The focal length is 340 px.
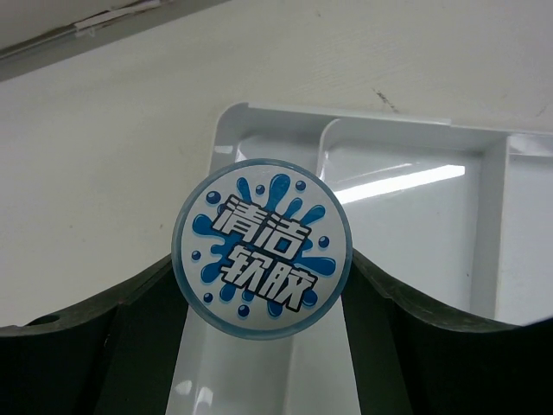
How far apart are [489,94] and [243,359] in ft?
0.780

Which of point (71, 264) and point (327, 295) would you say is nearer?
point (327, 295)

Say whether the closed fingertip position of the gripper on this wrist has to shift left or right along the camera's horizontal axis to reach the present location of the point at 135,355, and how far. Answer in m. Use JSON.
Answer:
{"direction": "left", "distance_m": 0.032}

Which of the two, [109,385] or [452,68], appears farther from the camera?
[452,68]

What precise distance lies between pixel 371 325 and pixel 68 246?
244 millimetres

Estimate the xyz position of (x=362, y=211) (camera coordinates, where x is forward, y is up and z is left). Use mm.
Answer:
(223, -1, -55)

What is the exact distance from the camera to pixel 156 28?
0.276m

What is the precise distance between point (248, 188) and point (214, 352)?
15.0 cm

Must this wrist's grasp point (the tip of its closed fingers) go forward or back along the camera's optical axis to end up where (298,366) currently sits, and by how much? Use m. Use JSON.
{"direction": "forward", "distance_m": 0.063}

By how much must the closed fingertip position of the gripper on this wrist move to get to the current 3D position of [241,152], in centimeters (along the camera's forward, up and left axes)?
(8.9, 5.9, 2.0)

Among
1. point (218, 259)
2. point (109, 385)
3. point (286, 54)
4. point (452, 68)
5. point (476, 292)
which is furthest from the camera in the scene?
point (286, 54)

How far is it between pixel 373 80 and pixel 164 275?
0.200m

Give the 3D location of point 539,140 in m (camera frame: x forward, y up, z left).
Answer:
(0.185, 0.038, -0.144)

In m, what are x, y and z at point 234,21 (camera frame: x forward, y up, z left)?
(0.265, 0.148, 0.034)

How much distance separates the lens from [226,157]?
221 mm

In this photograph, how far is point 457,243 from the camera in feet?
0.694

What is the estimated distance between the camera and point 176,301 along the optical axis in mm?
121

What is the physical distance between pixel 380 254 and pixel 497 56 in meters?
0.156

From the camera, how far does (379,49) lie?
0.242 metres

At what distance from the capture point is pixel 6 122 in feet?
0.933

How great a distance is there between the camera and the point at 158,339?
10.4cm

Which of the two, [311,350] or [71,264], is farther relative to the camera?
[71,264]

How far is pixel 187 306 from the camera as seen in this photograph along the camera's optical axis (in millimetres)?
135

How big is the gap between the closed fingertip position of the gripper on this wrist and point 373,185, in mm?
107

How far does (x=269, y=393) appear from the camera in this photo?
0.699 ft

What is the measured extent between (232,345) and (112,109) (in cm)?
20.2

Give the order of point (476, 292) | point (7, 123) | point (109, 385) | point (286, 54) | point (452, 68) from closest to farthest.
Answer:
point (109, 385) → point (476, 292) → point (452, 68) → point (286, 54) → point (7, 123)
